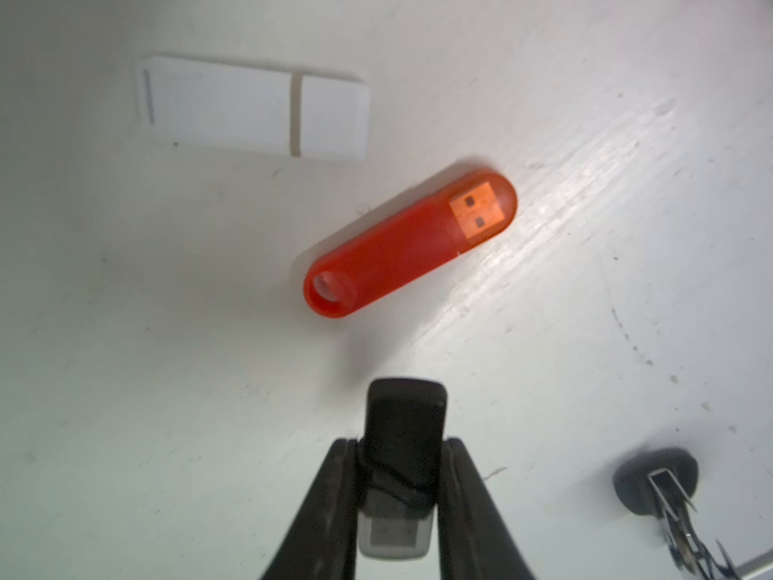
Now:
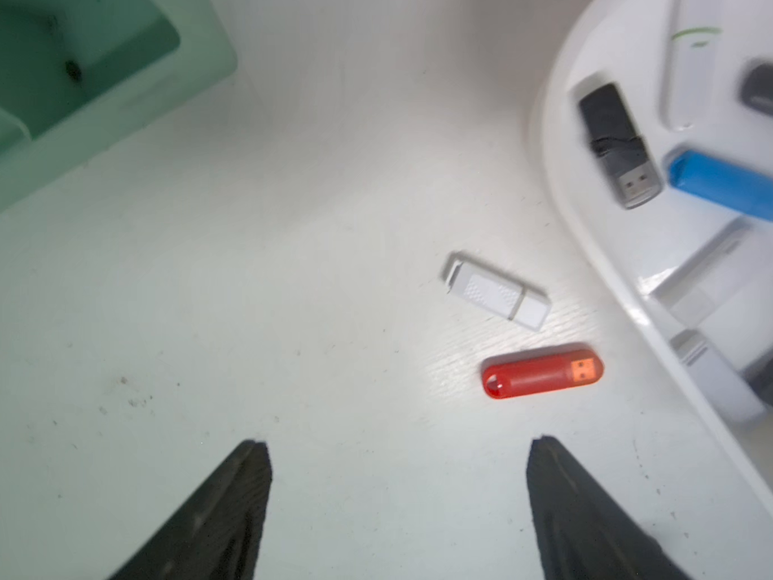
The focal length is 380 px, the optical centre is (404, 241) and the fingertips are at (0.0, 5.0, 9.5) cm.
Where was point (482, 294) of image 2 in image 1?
[217, 111]
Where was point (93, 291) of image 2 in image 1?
out of view
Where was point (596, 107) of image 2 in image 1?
out of view
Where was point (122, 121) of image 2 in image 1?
out of view
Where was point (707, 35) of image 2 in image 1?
out of view
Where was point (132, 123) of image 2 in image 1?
out of view
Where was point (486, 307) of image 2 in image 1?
[238, 139]
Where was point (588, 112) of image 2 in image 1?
out of view
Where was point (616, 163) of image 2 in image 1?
out of view
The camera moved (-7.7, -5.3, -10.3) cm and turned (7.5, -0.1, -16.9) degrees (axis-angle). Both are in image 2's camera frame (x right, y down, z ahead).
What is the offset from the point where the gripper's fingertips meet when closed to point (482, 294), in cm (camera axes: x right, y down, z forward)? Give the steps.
Match in image 1: (217, 111)
Lens distortion: small
Without the rotation = (217, 111) rotated by (-7.5, 0.1, 16.9) degrees = (263, 118)
Parallax in x = 263 − 482 = -219 px
Pixels from centre = 263 − 404 = -141 px
Depth = (focal length × move right − pixels from centre × move ahead) ÷ parallax = (380 × (-7.7) − (-141) × (-10.3)) ÷ (-219) = (-2926 − 1452.3) ÷ (-219) = -4378.3 ÷ (-219) = 20.0 cm
Right of the camera ≈ 4.1 cm
Down from the camera ≈ 2.6 cm
Offset = (right, down, depth) − fingertips = (4.1, 2.6, 20.0) − (0.0, 5.0, 9.5) = (4.1, -2.4, 10.5) cm
Would the fingertips close on that exact spot? no
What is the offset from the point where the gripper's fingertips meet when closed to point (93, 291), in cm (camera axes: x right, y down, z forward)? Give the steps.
Match in image 1: out of view, so can't triangulate
Depth by eye ≈ 22.2 cm
Right of the camera ≈ -18.2 cm
Down from the camera ≈ 2.7 cm
Offset = (right, down, depth) − fingertips = (-18.2, 2.7, 22.2) − (0.0, 5.0, 9.5) = (-18.2, -2.3, 12.7) cm
Would the fingertips close on that exact spot? no
